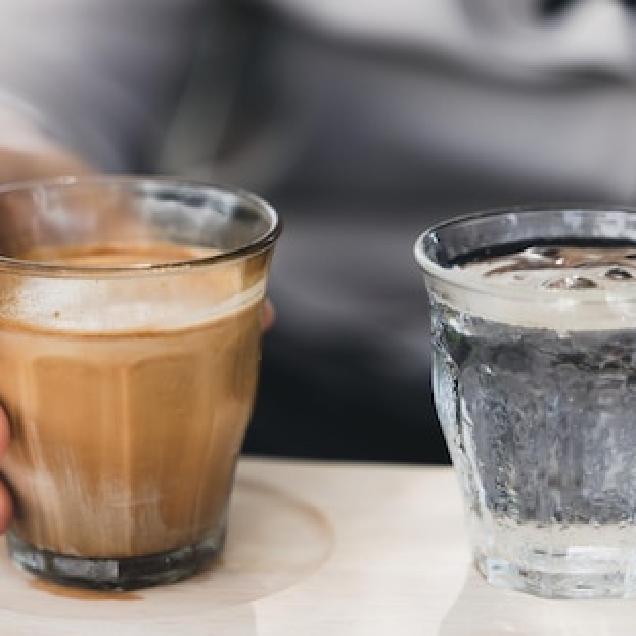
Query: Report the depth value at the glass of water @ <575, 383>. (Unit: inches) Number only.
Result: 21.9
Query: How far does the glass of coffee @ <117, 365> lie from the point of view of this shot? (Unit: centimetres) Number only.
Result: 57.3
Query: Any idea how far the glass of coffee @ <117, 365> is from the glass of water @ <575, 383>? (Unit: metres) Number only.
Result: 0.104
